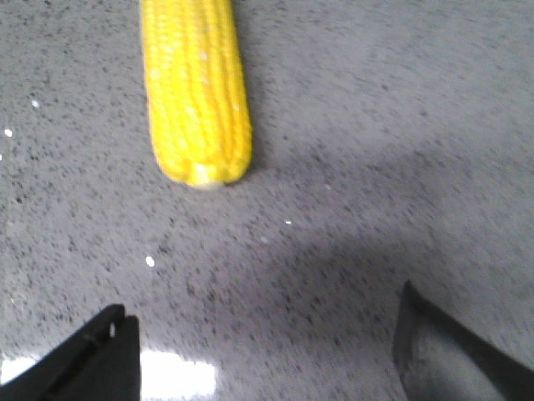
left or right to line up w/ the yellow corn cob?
left
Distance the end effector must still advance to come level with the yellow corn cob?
about 11.8 centimeters
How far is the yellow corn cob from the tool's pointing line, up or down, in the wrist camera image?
3.8 centimeters up
